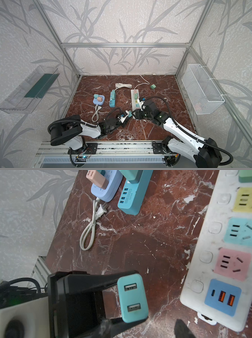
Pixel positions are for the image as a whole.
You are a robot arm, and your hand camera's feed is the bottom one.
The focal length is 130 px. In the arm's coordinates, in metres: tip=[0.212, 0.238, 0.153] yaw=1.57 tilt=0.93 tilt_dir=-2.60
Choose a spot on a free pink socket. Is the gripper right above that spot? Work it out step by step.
Free pink socket: at (233, 264)
Going straight down, the gripper lands at: (189, 306)
Gap right in the picture: about 0.070 m
Gap up in the picture: about 0.055 m
Picture right, in the arm's axes = (cos(yaw), sin(yaw)) = (cos(1.57), sin(1.57)) = (0.001, 1.000)
Picture up, in the arm's axes = (-sin(yaw), cos(yaw)) = (-1.000, 0.001)
Move = gap right * picture right + gap up * picture up = 0.070 * (0.001, 1.000) + 0.055 * (-1.000, 0.001) = (-0.055, 0.070) m
New position = tip + move = (0.212, 0.238) + (-0.055, 0.070) = (0.157, 0.308) m
Length of the move = sqrt((-0.055)^2 + 0.070^2) = 0.089 m
Lined up (within 0.02 m)? 0.089 >= 0.02, so no
